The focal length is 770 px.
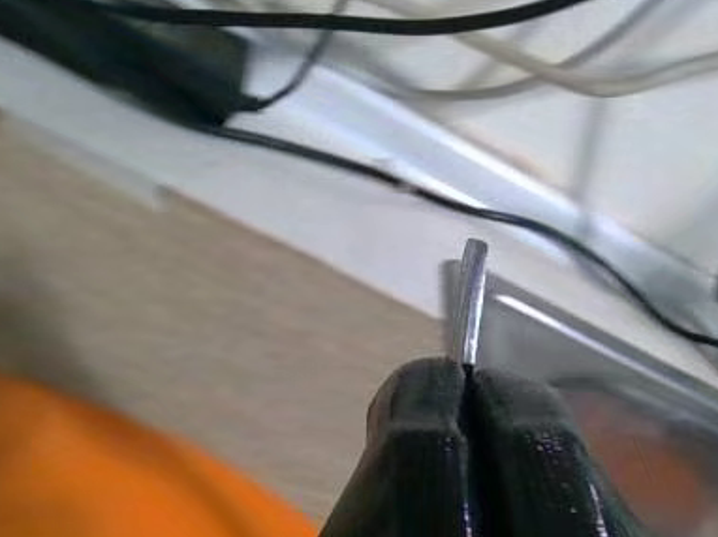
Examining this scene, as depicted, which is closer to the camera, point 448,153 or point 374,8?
point 374,8

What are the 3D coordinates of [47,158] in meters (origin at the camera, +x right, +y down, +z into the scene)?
(-0.127, -0.044, 0.323)

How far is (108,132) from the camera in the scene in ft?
1.176

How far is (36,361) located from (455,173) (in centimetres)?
29.2

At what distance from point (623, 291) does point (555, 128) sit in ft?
0.410

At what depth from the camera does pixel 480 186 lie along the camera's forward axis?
0.476 metres

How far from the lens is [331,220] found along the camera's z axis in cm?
39.8

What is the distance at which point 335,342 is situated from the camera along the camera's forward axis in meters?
0.327

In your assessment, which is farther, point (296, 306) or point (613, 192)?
point (613, 192)

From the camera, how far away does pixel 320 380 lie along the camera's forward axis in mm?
304

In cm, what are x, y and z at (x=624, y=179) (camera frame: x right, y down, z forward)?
(17.0, -5.7, 48.2)

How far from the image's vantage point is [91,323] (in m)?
0.267

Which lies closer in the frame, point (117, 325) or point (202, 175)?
point (117, 325)

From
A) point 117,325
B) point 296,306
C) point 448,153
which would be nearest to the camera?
point 117,325

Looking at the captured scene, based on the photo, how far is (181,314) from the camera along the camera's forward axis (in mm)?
293

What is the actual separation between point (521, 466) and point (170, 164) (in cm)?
32.1

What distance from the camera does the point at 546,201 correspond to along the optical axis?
490mm

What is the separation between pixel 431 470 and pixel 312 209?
0.336 meters

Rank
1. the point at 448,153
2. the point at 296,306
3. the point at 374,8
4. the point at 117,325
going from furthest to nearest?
1. the point at 448,153
2. the point at 374,8
3. the point at 296,306
4. the point at 117,325

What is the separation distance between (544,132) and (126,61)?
24.1 centimetres

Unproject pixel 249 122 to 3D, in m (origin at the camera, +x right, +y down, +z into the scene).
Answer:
(-0.058, -0.077, 0.418)

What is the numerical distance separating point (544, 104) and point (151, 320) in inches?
11.04

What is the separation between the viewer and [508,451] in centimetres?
6.9
